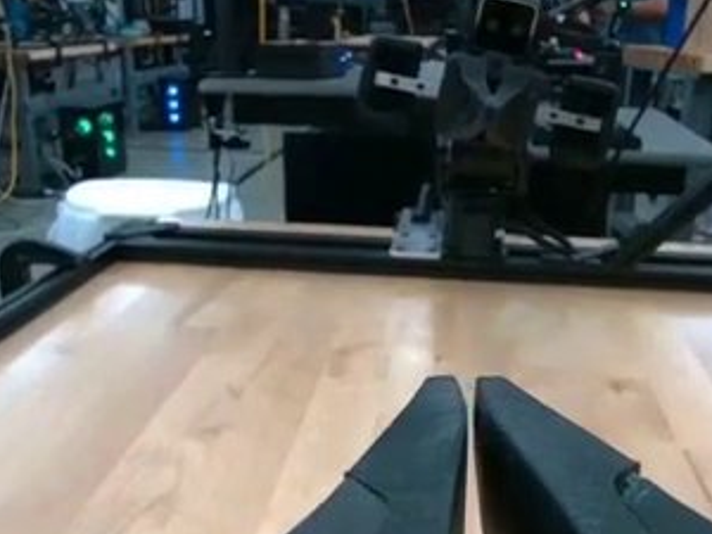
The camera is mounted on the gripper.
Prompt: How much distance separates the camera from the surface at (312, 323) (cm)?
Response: around 66.2 cm

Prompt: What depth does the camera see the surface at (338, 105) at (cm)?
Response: around 115.9 cm

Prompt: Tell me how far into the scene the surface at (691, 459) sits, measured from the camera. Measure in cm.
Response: around 45.3 cm

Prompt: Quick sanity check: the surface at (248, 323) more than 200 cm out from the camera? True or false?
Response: false

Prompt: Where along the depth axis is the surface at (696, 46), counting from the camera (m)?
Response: around 1.825 m

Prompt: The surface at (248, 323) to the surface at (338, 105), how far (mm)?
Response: around 577 mm

